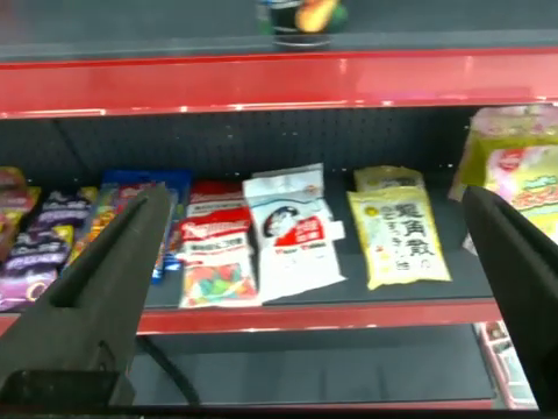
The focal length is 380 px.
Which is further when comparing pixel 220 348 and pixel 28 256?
pixel 220 348

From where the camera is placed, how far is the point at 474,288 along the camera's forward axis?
0.613 metres

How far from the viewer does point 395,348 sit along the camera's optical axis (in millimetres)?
928

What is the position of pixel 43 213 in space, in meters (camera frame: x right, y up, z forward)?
(-0.436, -0.008, 0.720)

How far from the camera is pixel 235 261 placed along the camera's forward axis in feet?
2.027

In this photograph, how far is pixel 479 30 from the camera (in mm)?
275

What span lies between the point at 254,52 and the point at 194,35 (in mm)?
51

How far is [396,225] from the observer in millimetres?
655

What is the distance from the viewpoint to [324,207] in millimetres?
661

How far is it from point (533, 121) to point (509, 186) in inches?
5.64

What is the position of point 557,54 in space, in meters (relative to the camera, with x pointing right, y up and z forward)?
(0.204, 0.114, 0.277)

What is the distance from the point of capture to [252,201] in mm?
669

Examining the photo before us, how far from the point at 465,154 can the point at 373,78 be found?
43.4cm

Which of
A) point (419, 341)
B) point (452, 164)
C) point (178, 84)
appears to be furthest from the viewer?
point (419, 341)

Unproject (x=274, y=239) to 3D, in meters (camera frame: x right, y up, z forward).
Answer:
(-0.006, -0.049, 0.631)

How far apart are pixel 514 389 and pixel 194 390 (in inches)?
28.93

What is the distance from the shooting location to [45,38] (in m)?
0.306

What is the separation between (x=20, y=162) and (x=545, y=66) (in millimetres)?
846

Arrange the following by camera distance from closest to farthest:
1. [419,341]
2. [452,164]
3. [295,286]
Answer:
[295,286], [452,164], [419,341]

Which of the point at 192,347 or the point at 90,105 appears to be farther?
the point at 192,347

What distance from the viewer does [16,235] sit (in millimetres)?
699

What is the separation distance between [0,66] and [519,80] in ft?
1.263

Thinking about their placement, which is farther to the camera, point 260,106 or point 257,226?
point 257,226
